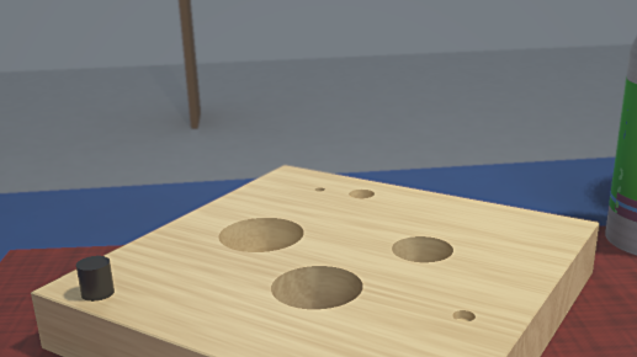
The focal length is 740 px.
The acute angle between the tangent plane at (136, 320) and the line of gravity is 89 deg.
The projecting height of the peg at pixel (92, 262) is 12 mm.
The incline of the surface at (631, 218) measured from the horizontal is 89 deg.
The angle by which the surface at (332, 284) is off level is 90 deg.
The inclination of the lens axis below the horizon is 20 deg.
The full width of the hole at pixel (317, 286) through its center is 32 mm.
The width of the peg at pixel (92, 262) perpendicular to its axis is 11 mm.
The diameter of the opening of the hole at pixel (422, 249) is 23 mm.
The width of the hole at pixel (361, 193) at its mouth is 12 mm.
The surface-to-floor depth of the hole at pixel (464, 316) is 3 mm.
